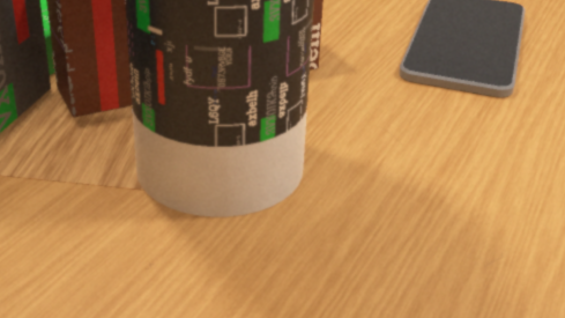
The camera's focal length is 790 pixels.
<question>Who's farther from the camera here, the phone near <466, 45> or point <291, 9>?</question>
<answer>the phone near <466, 45></answer>
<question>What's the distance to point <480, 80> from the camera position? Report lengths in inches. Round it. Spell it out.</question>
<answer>twenty inches</answer>
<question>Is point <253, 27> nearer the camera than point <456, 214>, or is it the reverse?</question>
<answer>point <253, 27></answer>
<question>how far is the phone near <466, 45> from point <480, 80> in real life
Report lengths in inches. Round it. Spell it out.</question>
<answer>two inches</answer>
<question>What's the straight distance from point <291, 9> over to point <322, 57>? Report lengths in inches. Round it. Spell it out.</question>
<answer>eight inches</answer>
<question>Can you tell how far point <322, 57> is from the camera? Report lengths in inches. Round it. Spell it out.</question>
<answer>twenty-one inches</answer>
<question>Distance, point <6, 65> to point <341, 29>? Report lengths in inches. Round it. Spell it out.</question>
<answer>ten inches</answer>
